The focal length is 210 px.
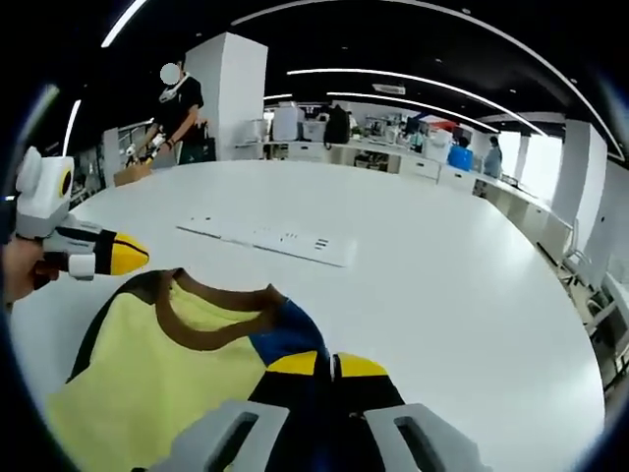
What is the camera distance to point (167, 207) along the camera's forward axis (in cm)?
36.5

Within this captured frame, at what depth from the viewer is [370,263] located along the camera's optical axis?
0.233 m

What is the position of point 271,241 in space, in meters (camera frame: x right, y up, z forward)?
(-0.065, 0.017, 0.262)

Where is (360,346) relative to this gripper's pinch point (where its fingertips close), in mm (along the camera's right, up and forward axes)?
(17, -14, 17)

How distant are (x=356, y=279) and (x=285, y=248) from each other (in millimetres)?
95

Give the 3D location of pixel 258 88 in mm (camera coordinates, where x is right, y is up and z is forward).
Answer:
(-979, 2573, 2338)

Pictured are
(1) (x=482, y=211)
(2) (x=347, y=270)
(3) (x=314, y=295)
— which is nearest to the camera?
(3) (x=314, y=295)

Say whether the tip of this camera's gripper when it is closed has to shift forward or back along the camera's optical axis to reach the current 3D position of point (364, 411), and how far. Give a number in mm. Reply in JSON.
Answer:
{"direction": "back", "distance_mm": 72}

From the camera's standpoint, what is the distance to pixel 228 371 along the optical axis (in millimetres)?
112

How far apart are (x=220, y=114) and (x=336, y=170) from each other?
2318 millimetres

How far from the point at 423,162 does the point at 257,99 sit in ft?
8.389

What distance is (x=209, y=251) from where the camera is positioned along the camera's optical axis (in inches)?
9.37

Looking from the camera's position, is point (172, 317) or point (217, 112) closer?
point (172, 317)

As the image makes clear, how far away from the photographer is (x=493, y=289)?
0.645 feet

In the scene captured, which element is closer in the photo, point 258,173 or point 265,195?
point 265,195

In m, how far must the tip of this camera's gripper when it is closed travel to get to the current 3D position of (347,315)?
0.044

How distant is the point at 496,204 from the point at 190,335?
3245mm

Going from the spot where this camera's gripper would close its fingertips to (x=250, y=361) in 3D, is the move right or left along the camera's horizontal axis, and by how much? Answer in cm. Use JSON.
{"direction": "left", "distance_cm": 5.9}

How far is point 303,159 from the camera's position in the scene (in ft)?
6.566

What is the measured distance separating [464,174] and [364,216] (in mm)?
1903

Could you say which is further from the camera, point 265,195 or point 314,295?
point 265,195

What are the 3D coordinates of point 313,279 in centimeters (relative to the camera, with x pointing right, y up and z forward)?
(-0.9, -2.5, 20.6)

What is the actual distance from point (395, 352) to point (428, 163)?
6.579ft

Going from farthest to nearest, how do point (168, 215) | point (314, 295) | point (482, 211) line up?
point (482, 211), point (168, 215), point (314, 295)

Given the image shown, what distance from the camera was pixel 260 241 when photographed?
26.1 cm

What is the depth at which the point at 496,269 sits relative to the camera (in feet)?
0.760

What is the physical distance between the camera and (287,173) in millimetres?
579
